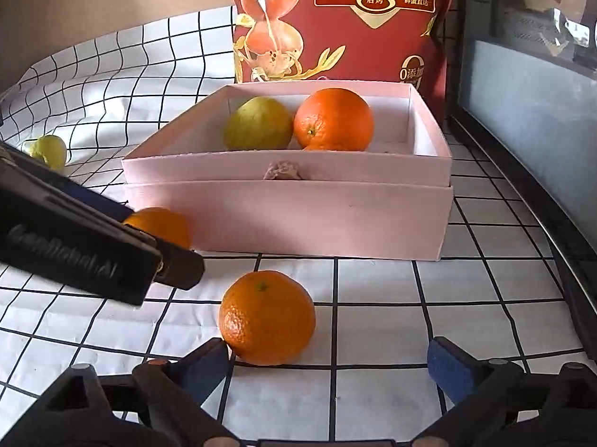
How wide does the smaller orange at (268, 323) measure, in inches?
Roughly 1.5 inches.

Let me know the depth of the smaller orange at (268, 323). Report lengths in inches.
Estimated at 5.2 inches.

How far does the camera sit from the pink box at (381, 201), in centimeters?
That's 18.6 centimeters.

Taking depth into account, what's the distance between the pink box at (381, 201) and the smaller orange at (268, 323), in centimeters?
Best guess: 9.3 centimeters.

